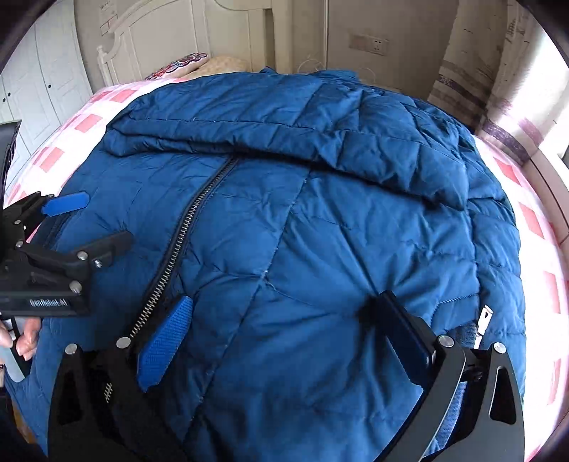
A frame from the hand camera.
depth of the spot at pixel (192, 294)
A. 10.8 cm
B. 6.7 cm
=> A
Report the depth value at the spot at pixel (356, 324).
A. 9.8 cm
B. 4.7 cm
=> A
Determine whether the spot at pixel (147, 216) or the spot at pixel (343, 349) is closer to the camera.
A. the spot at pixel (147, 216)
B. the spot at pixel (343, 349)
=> B
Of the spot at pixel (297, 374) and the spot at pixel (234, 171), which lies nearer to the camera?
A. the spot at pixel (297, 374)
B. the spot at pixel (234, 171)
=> A
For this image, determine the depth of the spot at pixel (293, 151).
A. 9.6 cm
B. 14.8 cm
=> B
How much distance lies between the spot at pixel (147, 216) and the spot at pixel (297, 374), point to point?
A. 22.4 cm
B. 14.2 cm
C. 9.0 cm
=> B
